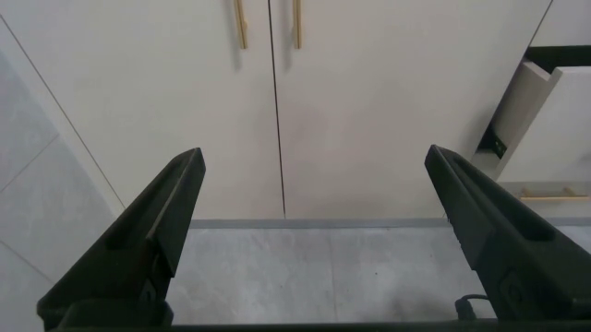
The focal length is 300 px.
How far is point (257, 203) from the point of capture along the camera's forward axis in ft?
2.39

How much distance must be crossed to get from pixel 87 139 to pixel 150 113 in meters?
0.16

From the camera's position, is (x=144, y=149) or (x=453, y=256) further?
(x=453, y=256)

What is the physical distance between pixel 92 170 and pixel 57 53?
26.8 centimetres

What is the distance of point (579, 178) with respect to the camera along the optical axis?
55.7 cm

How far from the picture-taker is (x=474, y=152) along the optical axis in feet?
2.01

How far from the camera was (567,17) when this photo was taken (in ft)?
1.42

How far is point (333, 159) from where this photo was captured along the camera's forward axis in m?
0.63

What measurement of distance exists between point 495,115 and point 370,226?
43.7 centimetres

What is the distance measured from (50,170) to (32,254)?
0.16 metres

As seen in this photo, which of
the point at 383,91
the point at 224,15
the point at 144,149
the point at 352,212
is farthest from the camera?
the point at 352,212

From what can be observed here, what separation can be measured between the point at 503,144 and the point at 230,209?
603 mm

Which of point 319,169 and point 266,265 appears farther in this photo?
point 266,265

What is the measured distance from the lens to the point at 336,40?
460mm

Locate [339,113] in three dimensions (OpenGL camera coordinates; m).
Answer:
(0.084, 0.102, -0.552)

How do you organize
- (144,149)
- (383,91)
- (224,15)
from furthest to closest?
1. (144,149)
2. (383,91)
3. (224,15)

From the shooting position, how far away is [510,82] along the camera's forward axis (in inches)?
20.25

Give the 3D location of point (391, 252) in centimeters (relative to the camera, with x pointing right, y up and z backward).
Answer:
(26.8, -22.8, -82.0)

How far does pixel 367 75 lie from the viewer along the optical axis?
0.50 metres

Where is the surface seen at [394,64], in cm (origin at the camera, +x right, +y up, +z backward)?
(16.5, 17.1, -48.5)

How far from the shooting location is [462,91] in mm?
518

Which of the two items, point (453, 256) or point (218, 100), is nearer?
point (218, 100)

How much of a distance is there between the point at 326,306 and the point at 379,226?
28.0 cm
